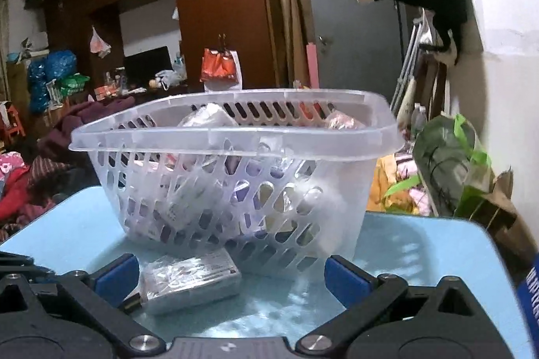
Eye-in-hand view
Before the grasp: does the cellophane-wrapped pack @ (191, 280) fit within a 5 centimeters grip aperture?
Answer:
Yes
